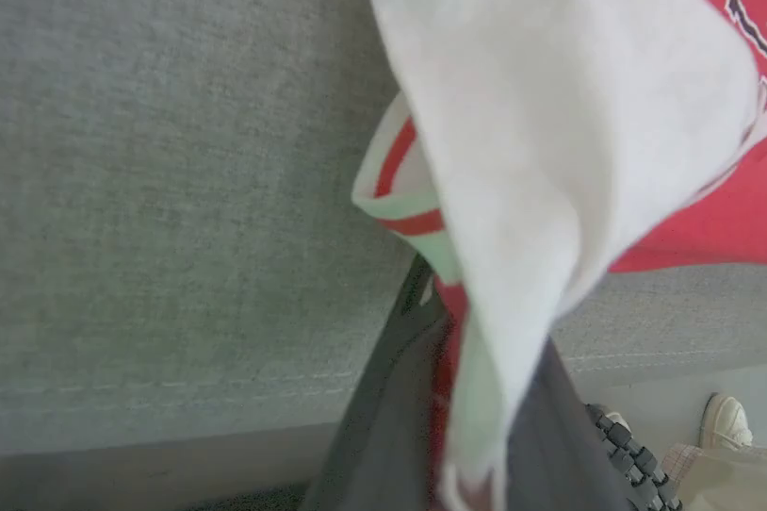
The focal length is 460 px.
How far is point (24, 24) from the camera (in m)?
0.075
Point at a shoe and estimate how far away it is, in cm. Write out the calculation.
Location: (726, 434)
Opposite edges: (702, 420), (747, 422)
Span in pixels = √((747 − 702)² + (422 − 420)²) = 45 px
Real span ≈ 8.4 cm
Depth = focal length × real span ÷ span in pixels = 460 × 8.4 ÷ 45 = 85.9 cm
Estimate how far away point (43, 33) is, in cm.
7.7
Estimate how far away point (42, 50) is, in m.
0.077
